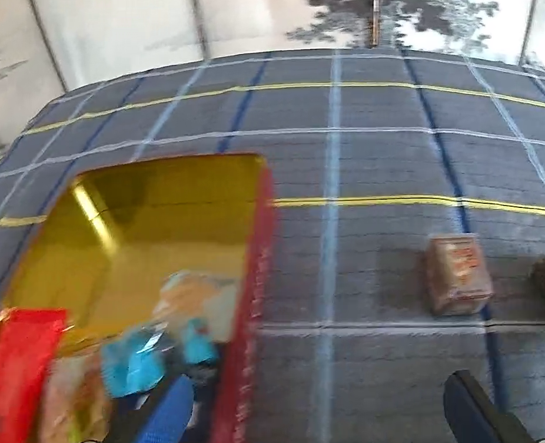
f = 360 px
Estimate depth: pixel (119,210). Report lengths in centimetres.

~30.9cm

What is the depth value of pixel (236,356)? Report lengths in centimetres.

~15.6cm

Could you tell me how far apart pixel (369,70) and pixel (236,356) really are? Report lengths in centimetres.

~42.6cm

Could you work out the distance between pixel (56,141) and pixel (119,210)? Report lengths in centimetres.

~26.5cm

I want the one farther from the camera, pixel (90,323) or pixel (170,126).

pixel (170,126)

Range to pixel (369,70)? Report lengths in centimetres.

~45.3cm

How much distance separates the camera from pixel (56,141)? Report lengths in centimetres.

~46.3cm

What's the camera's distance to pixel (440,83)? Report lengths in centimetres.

~41.6cm

